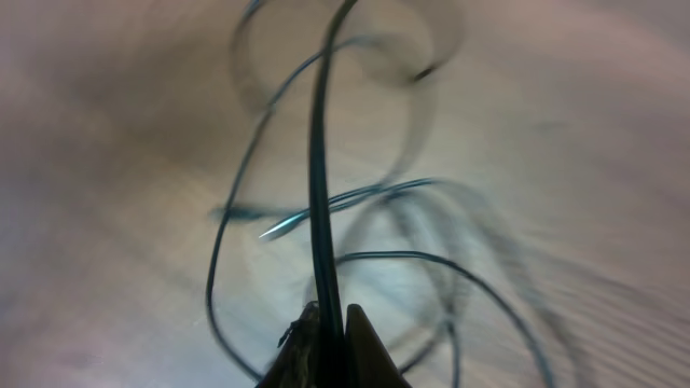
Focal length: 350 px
Prompt: Guess how far pixel (496, 263) is from the lens. (in cm)
Response: 29.3 cm

Prompt: Tell me: pixel (285, 32) or pixel (592, 298), which is nearer the camera?
Response: pixel (592, 298)

Prompt: Give me the depth of pixel (555, 122). (in cm)
Response: 32.4 cm

